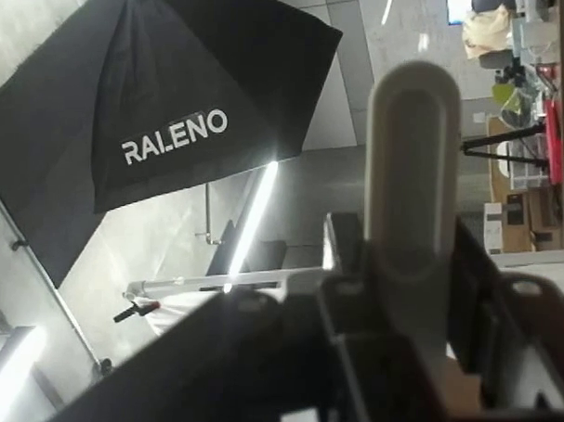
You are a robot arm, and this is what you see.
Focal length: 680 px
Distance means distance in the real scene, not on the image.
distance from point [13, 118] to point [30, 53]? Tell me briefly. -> My estimate is 0.42 m.
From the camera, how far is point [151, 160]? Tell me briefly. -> Roughly 1.02 m.
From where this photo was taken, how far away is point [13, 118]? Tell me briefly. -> 3.29 m.
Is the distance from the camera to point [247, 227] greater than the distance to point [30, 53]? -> yes
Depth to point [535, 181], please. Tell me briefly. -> 2.86 m.
